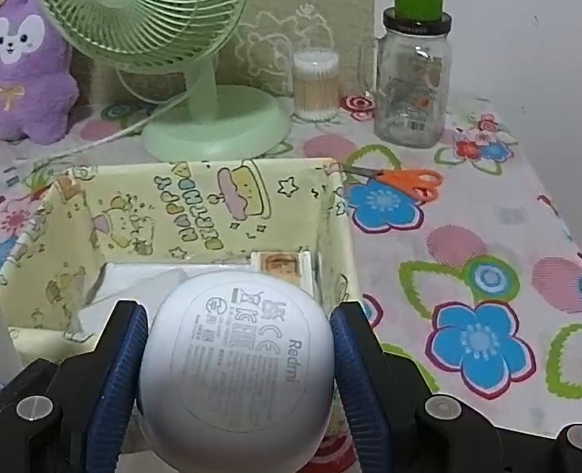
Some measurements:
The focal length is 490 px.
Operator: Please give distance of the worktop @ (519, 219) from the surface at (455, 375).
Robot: roughly 188 millimeters
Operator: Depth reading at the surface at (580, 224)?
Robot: roughly 772 millimeters
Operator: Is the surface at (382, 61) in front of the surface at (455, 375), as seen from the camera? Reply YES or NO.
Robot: NO
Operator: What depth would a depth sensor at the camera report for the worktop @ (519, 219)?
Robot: roughly 419 millimeters
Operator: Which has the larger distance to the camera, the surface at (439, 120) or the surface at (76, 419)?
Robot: the surface at (439, 120)
